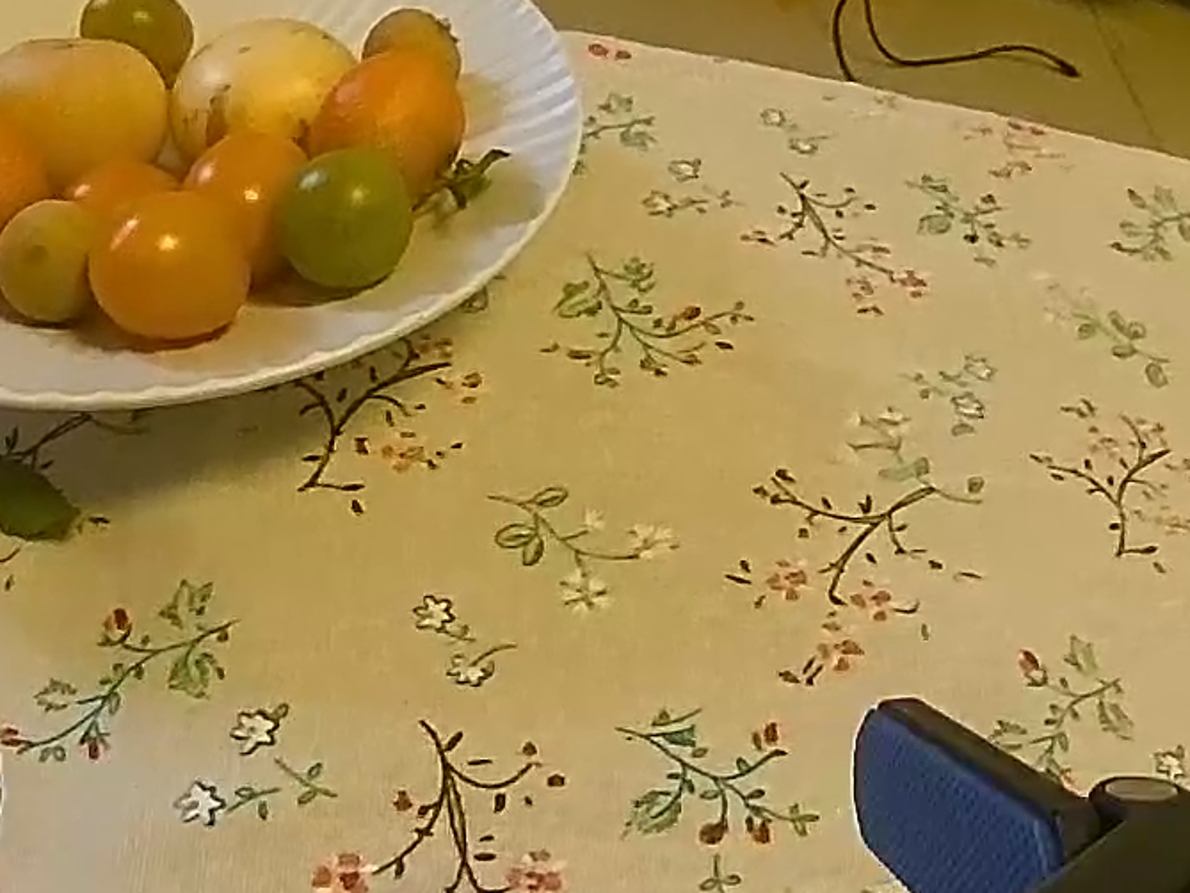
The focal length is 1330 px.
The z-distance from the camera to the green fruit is 27.4 centimetres.
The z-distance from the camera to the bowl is 26.1 centimetres.
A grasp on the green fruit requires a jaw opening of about 3.1 centimetres.
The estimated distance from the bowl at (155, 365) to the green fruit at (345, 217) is 5.0 centimetres.
